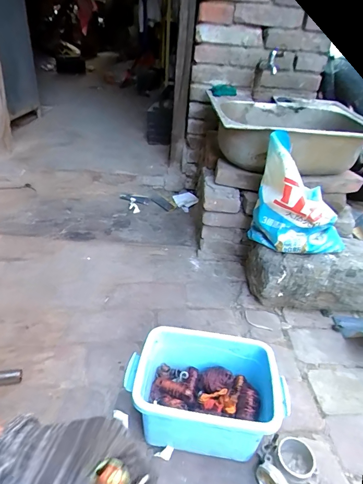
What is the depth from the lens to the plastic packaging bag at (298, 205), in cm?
85.9
